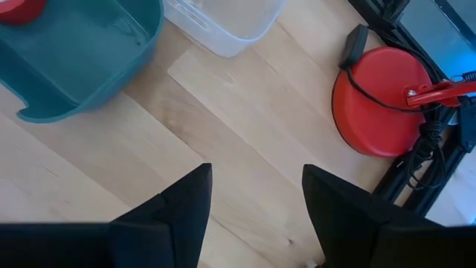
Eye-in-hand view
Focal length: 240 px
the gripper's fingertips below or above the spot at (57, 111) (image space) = below
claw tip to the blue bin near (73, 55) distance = 0.25 m
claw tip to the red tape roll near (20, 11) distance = 0.28 m
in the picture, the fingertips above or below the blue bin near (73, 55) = below
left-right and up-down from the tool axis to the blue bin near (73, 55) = 0.18 m left, 0.04 m up
